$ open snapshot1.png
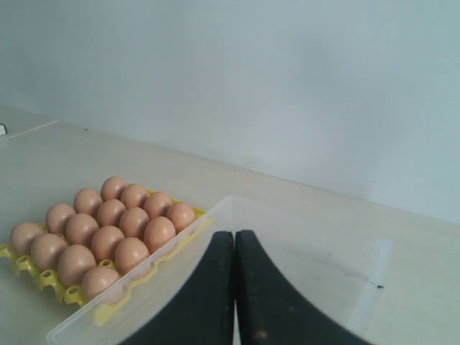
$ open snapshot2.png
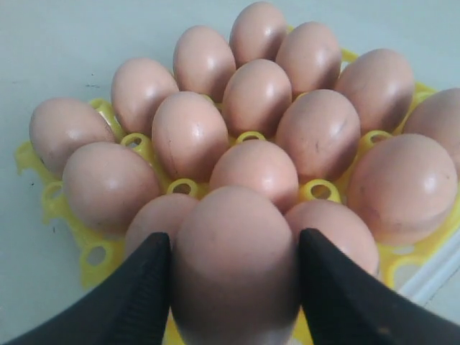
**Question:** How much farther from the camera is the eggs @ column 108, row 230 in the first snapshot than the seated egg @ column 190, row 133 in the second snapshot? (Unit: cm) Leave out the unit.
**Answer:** 27.9

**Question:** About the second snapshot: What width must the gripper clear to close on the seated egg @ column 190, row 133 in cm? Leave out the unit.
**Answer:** 4.1

